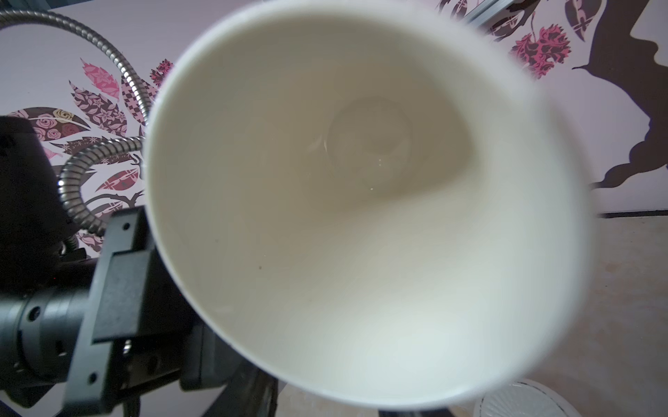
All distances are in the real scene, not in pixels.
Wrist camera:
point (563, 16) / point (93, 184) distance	0.919 m
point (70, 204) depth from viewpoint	0.122 m
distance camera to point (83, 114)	0.490 m
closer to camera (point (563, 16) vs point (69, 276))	point (69, 276)
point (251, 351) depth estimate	0.065 m
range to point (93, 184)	0.489 m
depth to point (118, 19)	0.531 m
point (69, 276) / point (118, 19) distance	0.682 m
